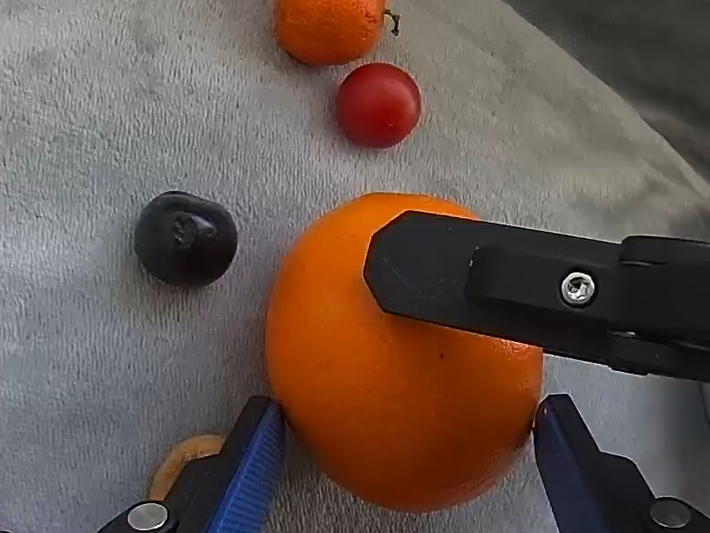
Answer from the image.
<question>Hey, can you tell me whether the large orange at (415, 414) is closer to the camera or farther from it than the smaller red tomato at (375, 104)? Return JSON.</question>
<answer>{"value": "closer"}</answer>
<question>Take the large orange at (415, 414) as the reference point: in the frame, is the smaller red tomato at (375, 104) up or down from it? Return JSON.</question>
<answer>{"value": "up"}</answer>
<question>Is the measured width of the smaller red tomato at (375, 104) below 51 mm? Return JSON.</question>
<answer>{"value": true}</answer>
